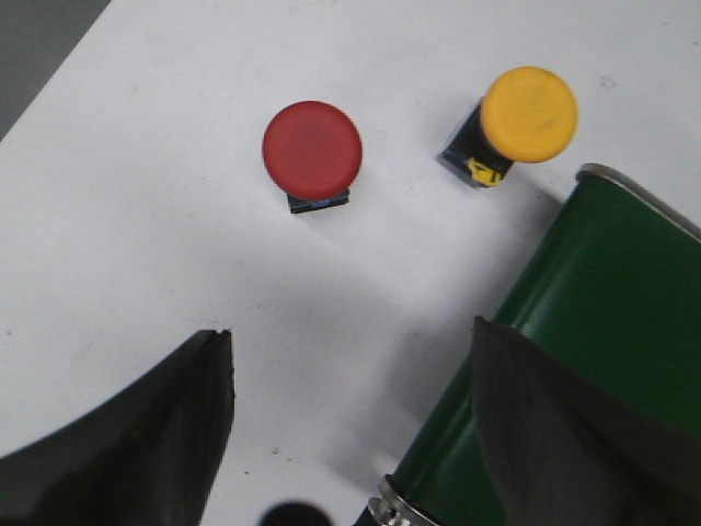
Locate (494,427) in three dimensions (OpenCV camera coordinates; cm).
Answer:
(2.8, 3.7, 10.8)

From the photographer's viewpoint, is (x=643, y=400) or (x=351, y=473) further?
(x=351, y=473)

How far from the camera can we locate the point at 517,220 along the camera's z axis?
287 mm

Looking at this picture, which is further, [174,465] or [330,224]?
[330,224]

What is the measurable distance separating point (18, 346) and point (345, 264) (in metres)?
0.164

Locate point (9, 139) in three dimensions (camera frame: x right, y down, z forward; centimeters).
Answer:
(-16.7, -5.0, 26.7)

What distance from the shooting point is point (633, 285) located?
0.218m

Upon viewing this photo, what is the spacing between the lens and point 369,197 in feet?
0.923

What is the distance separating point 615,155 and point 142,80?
0.820 ft

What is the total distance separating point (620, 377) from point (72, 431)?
0.206 metres

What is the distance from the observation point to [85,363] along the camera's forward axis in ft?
0.877

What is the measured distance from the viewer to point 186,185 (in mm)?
274

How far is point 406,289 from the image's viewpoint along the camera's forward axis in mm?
280

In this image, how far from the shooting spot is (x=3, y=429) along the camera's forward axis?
0.863ft

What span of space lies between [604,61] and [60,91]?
0.927ft

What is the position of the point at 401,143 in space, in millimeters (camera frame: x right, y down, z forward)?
(26, -52, 284)

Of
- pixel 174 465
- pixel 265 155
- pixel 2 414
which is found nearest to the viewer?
pixel 174 465

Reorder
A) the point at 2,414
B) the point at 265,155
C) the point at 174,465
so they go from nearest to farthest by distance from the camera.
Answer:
the point at 174,465 < the point at 265,155 < the point at 2,414

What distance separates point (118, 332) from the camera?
26.9 cm

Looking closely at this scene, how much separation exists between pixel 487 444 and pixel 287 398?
17.6 centimetres

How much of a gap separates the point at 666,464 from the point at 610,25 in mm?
294

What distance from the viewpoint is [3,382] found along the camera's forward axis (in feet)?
0.865
